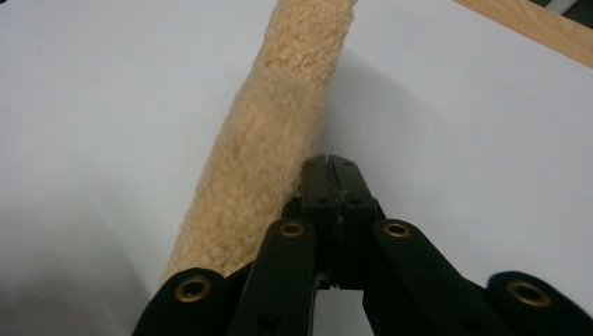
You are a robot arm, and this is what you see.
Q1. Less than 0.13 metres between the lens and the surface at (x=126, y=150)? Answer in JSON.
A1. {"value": false}

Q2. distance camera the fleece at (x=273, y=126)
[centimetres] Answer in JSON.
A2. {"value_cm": 11.8}

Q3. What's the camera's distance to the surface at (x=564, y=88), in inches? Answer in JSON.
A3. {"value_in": 10.2}

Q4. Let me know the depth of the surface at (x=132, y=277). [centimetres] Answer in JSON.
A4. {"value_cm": 19.0}

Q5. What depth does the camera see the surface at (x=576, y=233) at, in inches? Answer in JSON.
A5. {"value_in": 7.9}

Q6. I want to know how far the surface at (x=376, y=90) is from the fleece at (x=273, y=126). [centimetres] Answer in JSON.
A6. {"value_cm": 16.7}

